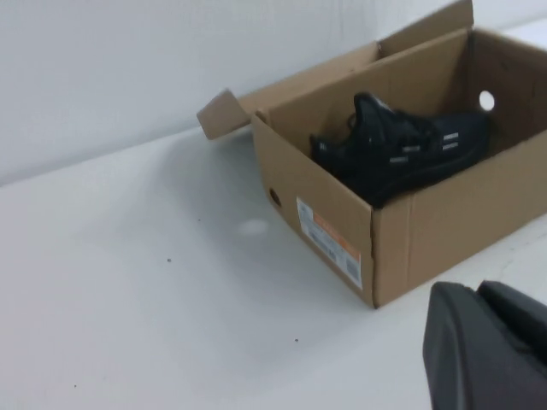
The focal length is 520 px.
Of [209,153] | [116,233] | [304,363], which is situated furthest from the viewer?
[209,153]

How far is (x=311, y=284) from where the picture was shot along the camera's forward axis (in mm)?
517

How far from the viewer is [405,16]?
0.836 meters

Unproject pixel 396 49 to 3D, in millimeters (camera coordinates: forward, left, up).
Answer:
(798, -192, 255)

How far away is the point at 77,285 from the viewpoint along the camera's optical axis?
56.7cm

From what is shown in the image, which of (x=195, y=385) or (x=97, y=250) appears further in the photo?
(x=97, y=250)

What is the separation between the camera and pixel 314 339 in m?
0.468

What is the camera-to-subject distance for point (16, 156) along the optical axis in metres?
0.727

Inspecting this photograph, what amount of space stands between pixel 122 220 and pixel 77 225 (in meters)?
0.058

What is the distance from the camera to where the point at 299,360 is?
0.455m

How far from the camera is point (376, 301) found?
475mm

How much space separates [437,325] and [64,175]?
72.2 centimetres

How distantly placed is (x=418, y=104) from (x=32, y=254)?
0.510 metres

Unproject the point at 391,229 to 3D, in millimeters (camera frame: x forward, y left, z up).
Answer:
(420, -98, -10)

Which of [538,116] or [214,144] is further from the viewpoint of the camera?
[214,144]

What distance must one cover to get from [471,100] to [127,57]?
462 mm

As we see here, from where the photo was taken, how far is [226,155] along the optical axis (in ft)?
2.359
